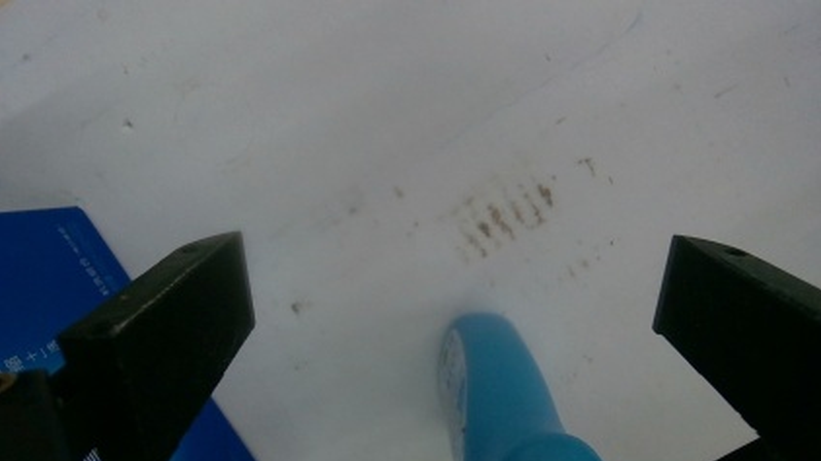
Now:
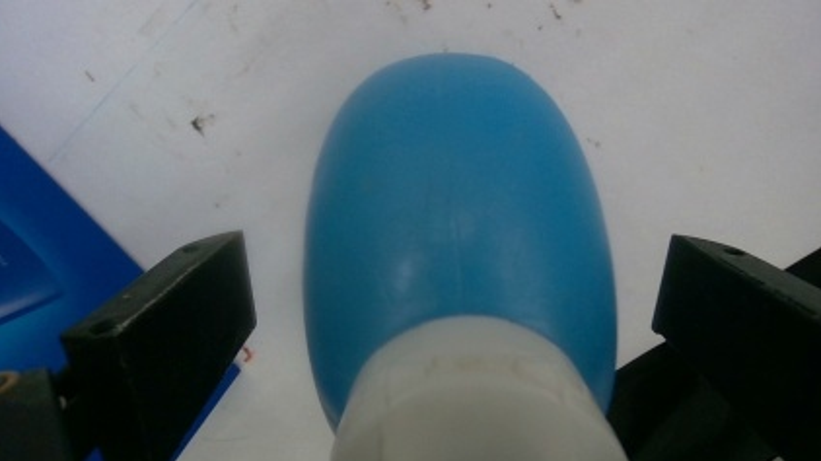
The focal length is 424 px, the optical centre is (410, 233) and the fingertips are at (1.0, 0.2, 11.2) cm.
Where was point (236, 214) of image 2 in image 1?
[310, 376]
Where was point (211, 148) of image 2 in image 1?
[301, 326]
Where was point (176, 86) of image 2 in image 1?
[285, 278]
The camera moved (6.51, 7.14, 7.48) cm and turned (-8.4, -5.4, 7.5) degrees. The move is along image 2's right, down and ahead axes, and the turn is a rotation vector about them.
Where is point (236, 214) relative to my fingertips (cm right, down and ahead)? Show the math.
Match in image 1: (310, 376)
Lens distortion: small
Corrected for the turn = (310, 376) rotated by (8.4, 5.4, -7.5) degrees = (369, 317)
Shift in x = 369 - 236 = 133 px
Pixels from centre = 369 - 410 = -41 px
Depth = (focal length * move right - pixels from centre * move ahead) / shift = (424 * 6.51 - (-41) * 7.48) / 133 = (2760.24 - (-306.68)) / 133 = 3066.92 / 133 = 23.1 cm
Right of the camera = (x - centre x) * depth / focal length = (236 - 410) * 23.1 / 424 = -9.5 cm
Down from the camera = (y - centre y) * depth / focal length = (214 - 233) * 23.1 / 424 = -1.0 cm
From the fingertips = (right, down, depth) - fingertips = (-9.5, -1.0, 23.1) - (1.0, 0.2, 11.2) = (-10.5, -1.2, 11.9) cm
Between the fingers? no
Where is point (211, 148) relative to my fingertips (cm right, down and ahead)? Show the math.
Match in image 1: (301, 326)
Lens distortion: small
Corrected for the turn = (301, 326) rotated by (8.4, 5.4, -7.5) degrees = (353, 272)
Shift in x = 353 - 211 = 142 px
Pixels from centre = 353 - 410 = -57 px
Depth = (focal length * move right - pixels from centre * move ahead) / shift = (424 * 6.51 - (-57) * 7.48) / 142 = (2760.24 - (-426.36)) / 142 = 3186.6 / 142 = 22.4 cm
Right of the camera ≈ -10.7 cm
Down from the camera ≈ -4.6 cm
From the fingertips = (right, down, depth) - fingertips = (-10.7, -4.6, 22.4) - (1.0, 0.2, 11.2) = (-11.7, -4.8, 11.2) cm
Between the fingers? no
